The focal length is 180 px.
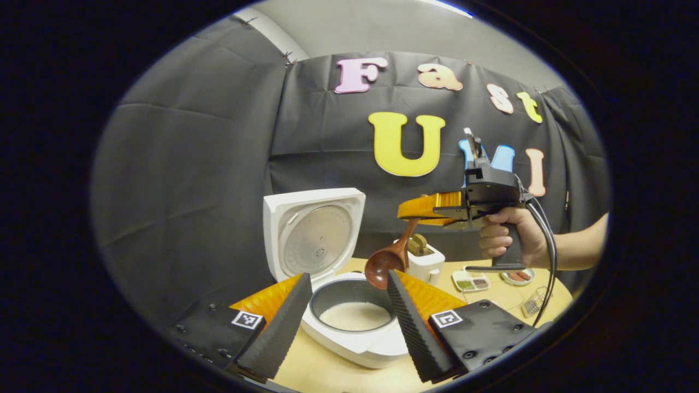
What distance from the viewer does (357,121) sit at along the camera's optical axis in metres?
0.746

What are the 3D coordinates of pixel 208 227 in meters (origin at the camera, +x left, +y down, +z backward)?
(0.511, 0.109, -0.471)

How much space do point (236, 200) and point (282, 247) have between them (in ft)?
1.591

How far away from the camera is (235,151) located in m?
0.585

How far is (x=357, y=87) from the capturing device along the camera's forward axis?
720mm

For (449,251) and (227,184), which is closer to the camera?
(227,184)

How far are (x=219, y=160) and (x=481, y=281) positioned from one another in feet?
4.053

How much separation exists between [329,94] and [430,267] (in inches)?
39.44

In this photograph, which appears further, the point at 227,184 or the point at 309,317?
the point at 227,184

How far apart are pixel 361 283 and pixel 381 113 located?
0.783 metres

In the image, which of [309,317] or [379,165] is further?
[379,165]

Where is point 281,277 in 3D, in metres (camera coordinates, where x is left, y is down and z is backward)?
(0.138, 0.175, -0.303)

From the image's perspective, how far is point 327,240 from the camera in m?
0.396

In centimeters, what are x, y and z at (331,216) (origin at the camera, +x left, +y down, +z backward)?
(3.9, 3.8, -37.7)

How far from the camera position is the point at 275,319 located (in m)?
0.069

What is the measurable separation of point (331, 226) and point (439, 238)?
643 millimetres

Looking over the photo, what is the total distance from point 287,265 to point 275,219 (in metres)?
0.136

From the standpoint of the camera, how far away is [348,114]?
2.455 ft

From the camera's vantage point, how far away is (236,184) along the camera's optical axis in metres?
0.609

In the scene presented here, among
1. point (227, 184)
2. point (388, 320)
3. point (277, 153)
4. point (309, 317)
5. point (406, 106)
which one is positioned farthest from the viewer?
point (277, 153)

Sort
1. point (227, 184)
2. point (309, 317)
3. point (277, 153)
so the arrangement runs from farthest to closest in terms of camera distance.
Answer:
point (277, 153) > point (227, 184) > point (309, 317)

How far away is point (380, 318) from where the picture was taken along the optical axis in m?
0.376

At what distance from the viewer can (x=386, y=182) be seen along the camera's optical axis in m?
0.780
